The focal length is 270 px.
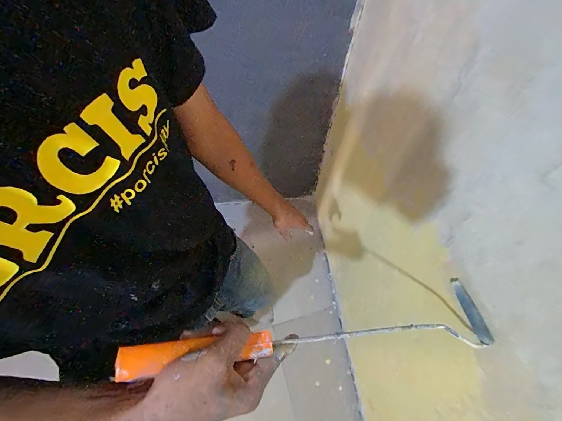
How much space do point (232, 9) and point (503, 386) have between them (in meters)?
1.301

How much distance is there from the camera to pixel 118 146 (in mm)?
212

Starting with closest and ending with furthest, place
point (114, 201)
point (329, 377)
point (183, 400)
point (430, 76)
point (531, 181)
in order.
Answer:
point (183, 400)
point (114, 201)
point (531, 181)
point (430, 76)
point (329, 377)

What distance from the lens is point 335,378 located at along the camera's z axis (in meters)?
1.206

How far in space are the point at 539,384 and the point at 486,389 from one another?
115 mm

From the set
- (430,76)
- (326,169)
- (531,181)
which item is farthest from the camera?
(326,169)

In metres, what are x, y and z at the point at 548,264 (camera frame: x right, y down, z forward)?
(0.376, 0.076, 0.381)

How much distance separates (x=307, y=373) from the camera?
1209mm

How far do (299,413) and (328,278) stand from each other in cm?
60.0

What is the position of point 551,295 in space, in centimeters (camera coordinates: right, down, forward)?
(38.3, 12.1, 38.4)

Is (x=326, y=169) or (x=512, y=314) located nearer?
(x=512, y=314)

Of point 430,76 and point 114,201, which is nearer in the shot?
point 114,201

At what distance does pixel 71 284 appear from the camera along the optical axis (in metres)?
0.353

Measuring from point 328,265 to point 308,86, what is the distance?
0.894m

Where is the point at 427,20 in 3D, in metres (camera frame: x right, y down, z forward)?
(0.302, -0.392, 0.559)

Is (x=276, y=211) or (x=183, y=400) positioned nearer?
(x=183, y=400)

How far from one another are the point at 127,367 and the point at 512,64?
60.6 centimetres

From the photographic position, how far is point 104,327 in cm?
34.2

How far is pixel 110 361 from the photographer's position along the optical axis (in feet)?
1.052

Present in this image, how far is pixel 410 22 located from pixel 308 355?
128.8cm

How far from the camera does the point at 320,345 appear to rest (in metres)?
1.278

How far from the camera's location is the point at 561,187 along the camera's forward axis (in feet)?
1.160

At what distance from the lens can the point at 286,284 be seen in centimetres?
145.9
